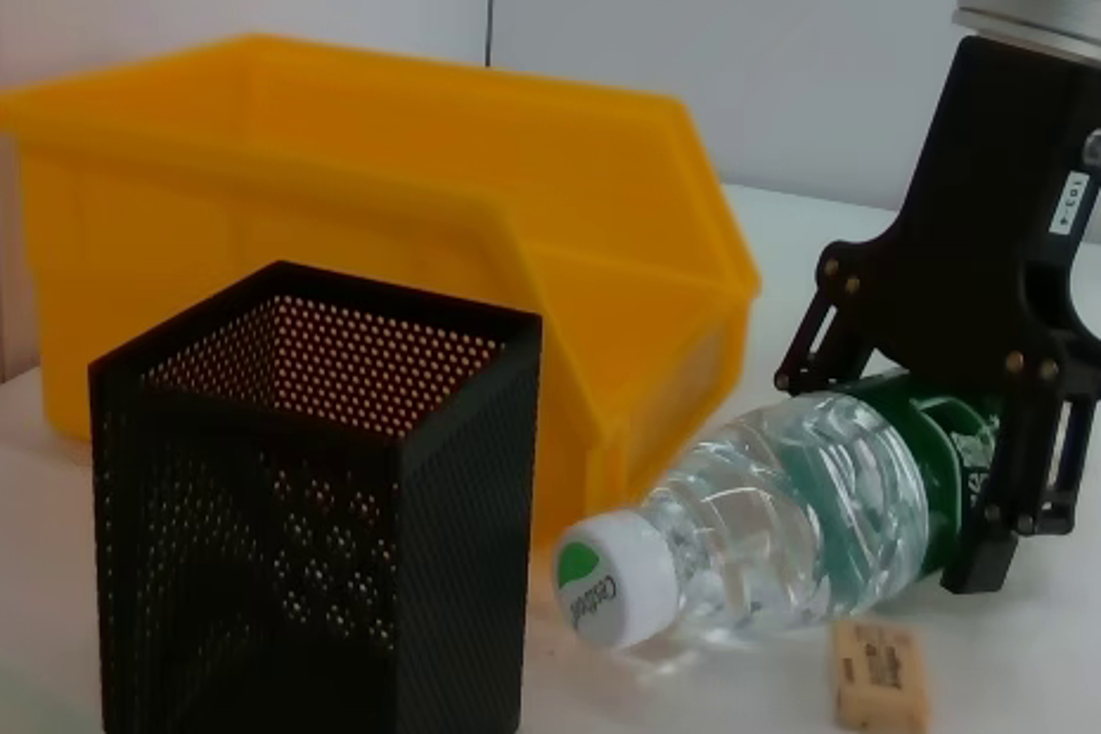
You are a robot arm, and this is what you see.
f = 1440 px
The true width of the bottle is 0.057 m.
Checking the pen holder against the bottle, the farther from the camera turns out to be the bottle.
